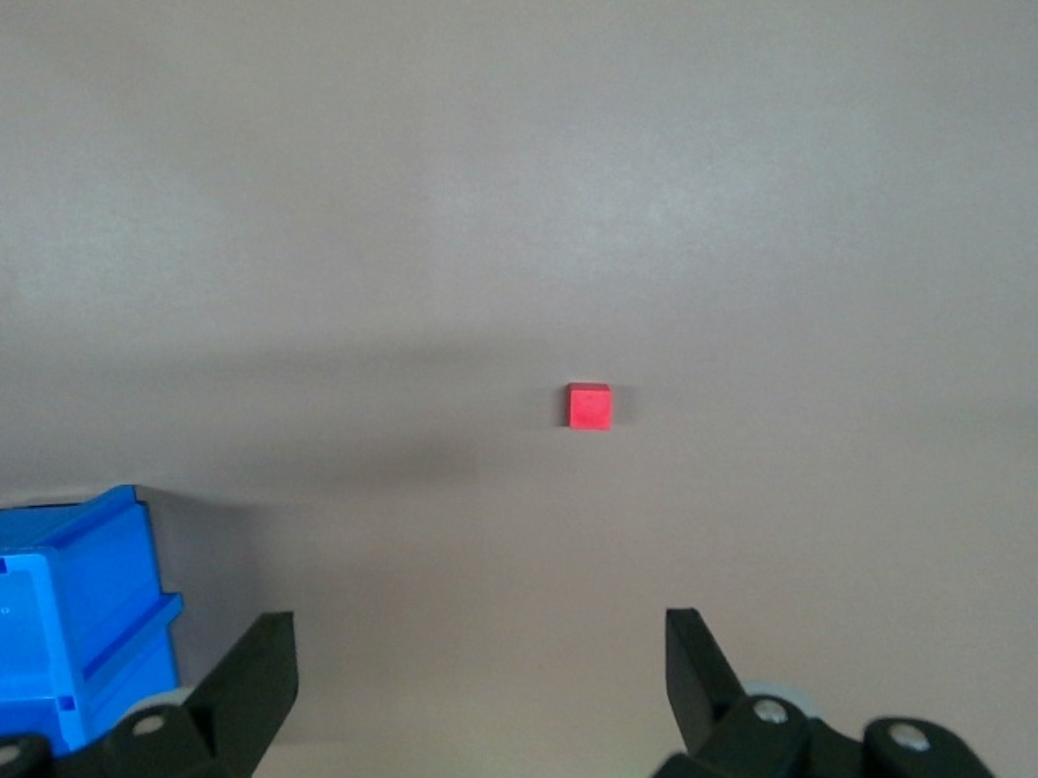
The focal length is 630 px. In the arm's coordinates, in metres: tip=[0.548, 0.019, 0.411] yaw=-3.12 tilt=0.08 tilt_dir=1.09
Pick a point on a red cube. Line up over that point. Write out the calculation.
Red cube: pixel (589, 397)
Spot straight below the gripper: (523, 372)
Offset right in the image ≈ 0.058 m
Offset up in the image ≈ -0.018 m
Image right, in the arm's axes = (cos(yaw), sin(yaw)) = (cos(-3.12), sin(-3.12)) = (-1.000, -0.022)
Image up, in the arm's axes = (-sin(yaw), cos(yaw)) = (0.022, -1.000)
Move = offset right · image right + offset up · image up = 0.058 · (-1.000, -0.022) + (-0.018) · (0.022, -1.000) = (-0.058, 0.017) m
Goal = tip + move = (0.548, 0.019) + (-0.058, 0.017) = (0.490, 0.036) m
Length of the move = √((-0.058)² + 0.017²) = 0.060 m
Lined up already (within 0.02 m)? 0.060 ≥ 0.02, so no
